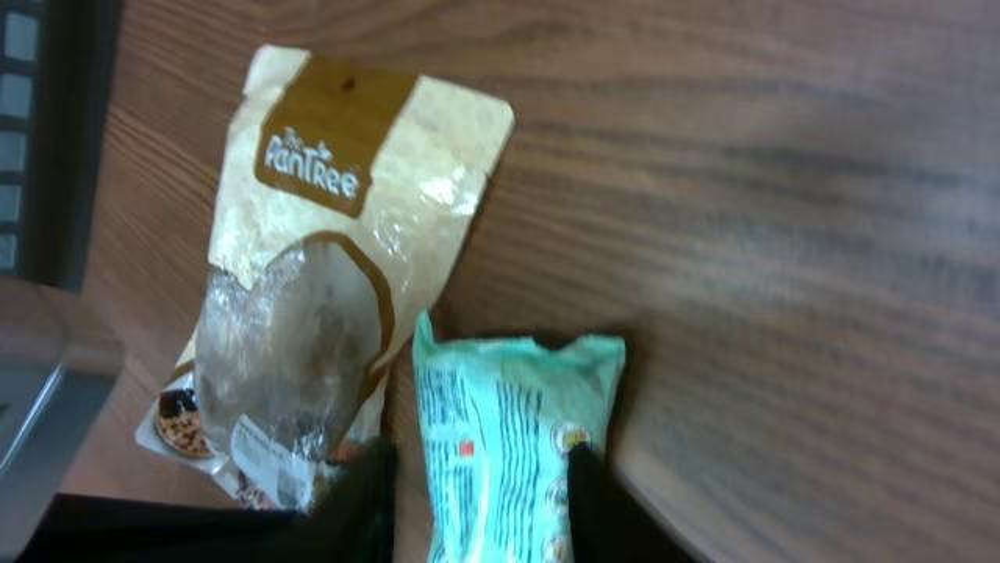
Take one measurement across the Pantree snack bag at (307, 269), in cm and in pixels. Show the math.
True span: about 18.8 cm
Endpoints: (229, 453), (391, 72)
Span in pixels = sqrt((391 - 229)^2 + (453 - 72)^2) = 414 px
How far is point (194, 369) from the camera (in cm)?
26.5
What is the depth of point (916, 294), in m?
0.130
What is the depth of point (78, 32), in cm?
32.9
